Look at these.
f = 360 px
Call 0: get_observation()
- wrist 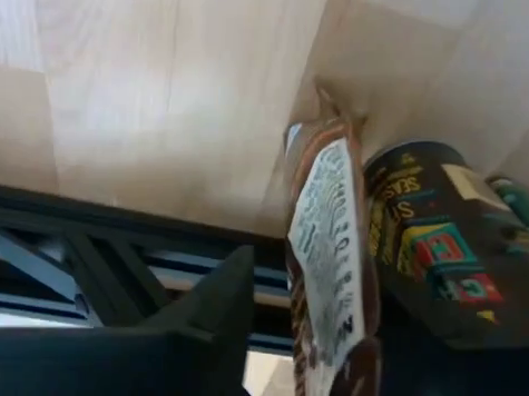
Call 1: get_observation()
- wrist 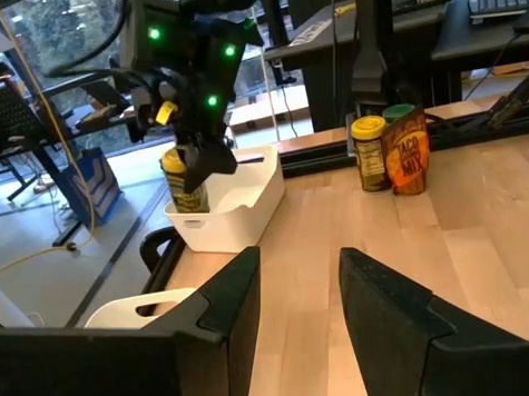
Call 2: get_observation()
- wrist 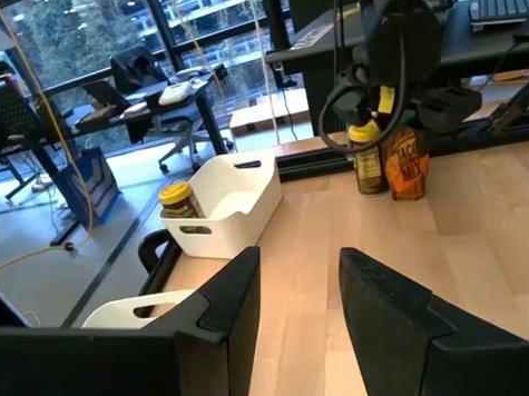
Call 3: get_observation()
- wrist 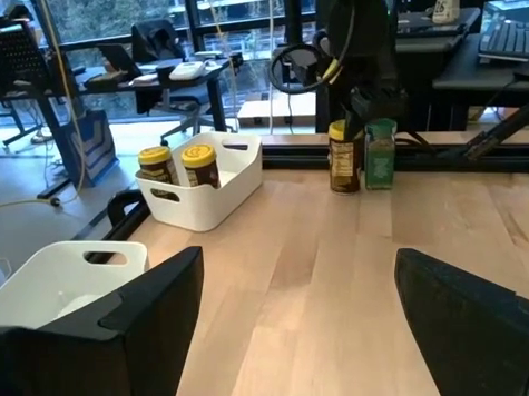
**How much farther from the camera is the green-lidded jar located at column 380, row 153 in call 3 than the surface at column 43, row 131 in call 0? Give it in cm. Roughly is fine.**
40 centimeters

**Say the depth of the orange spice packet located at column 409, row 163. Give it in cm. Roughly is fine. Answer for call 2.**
Roughly 50 centimeters

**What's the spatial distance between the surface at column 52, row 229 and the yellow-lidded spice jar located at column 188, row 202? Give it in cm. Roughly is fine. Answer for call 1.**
Roughly 290 centimeters

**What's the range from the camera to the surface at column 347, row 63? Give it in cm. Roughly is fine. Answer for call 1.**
Roughly 90 centimeters

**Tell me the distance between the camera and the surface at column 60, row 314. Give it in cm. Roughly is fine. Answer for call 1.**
Roughly 195 centimeters

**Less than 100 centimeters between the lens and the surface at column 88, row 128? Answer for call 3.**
No

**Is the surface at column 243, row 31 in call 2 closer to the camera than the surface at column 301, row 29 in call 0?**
No

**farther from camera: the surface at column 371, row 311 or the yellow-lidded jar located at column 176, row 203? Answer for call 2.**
The yellow-lidded jar located at column 176, row 203

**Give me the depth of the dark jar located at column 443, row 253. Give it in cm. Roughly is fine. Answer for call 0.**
Roughly 10 centimeters

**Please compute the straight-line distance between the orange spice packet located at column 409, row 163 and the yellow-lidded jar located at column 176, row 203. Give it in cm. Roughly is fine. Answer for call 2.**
Roughly 33 centimeters

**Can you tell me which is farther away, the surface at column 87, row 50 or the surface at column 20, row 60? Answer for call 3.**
The surface at column 87, row 50

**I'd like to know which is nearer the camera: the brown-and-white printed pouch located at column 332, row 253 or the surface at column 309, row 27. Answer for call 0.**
The brown-and-white printed pouch located at column 332, row 253

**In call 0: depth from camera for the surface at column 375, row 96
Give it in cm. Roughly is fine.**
Roughly 14 centimeters

